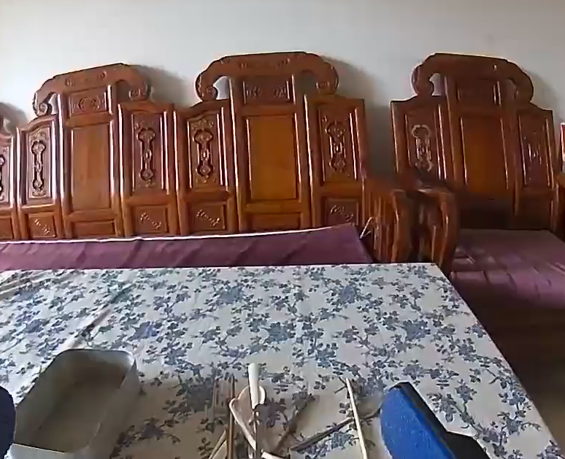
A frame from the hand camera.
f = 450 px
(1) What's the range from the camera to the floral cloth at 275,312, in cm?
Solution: Close to 80.0 centimetres.
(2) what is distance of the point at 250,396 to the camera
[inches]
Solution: It's roughly 21.4 inches from the lens.
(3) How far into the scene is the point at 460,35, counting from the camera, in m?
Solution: It's 1.554 metres away.
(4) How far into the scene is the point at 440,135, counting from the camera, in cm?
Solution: The depth is 159.0 centimetres.
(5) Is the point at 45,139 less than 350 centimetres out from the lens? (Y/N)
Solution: Y
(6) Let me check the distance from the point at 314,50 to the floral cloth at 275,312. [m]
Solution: About 1.156 metres.
